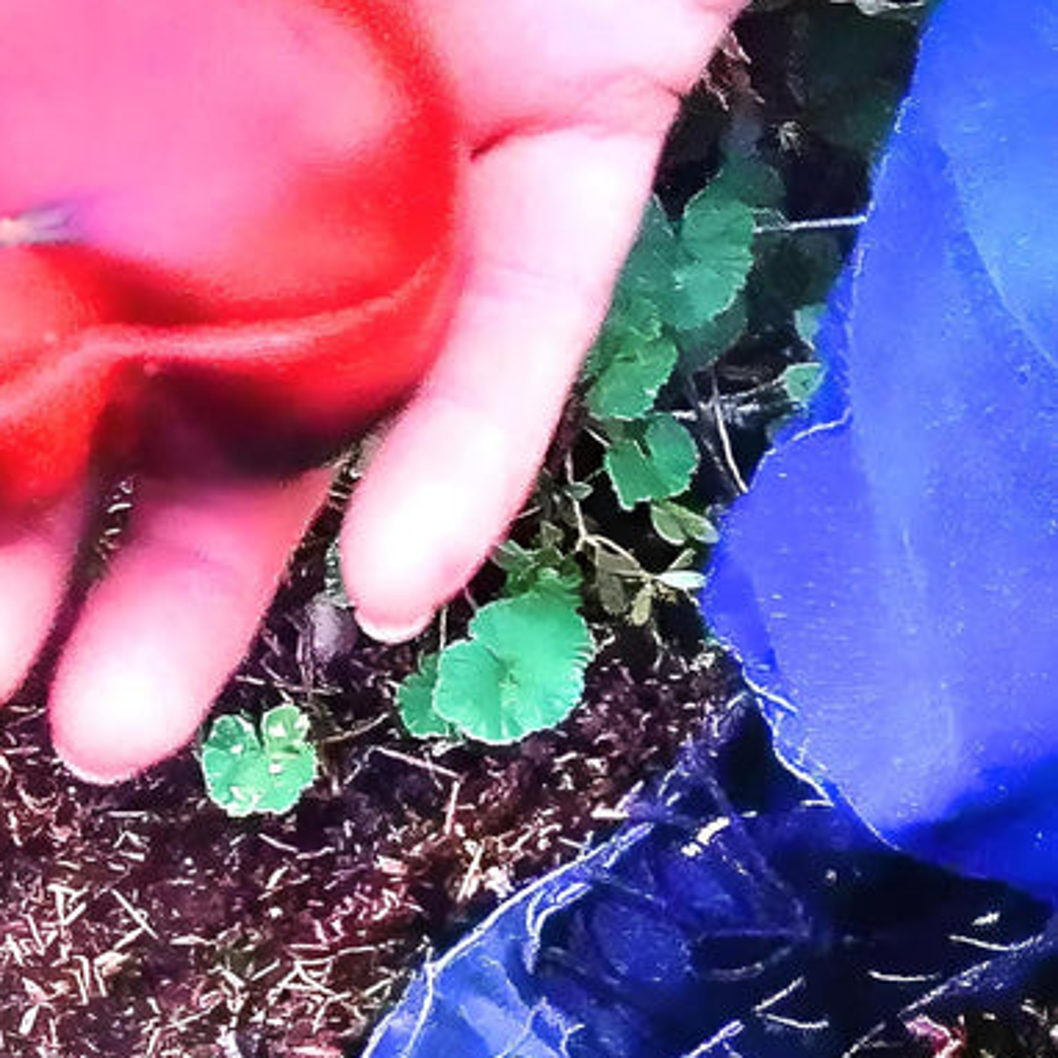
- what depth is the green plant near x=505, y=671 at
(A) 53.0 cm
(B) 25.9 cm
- A
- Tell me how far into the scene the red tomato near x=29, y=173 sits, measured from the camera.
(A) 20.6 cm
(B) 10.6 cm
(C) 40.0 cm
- C
